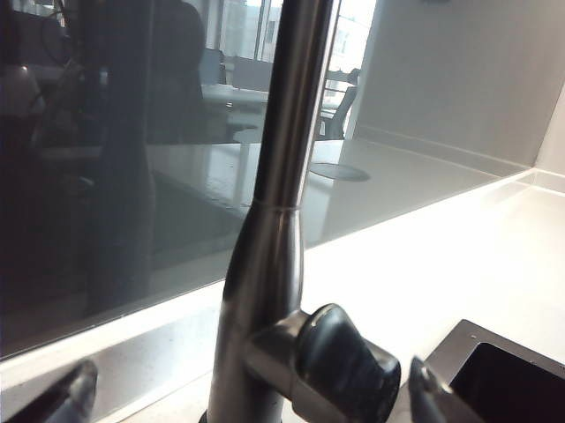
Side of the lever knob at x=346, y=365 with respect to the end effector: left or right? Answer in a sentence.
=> The lever knob at x=346, y=365 is positioned to the gripper's right.
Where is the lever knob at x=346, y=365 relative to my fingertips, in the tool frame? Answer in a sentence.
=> Move 2.7 cm to the right, 2.3 cm down and 2.2 cm forward.
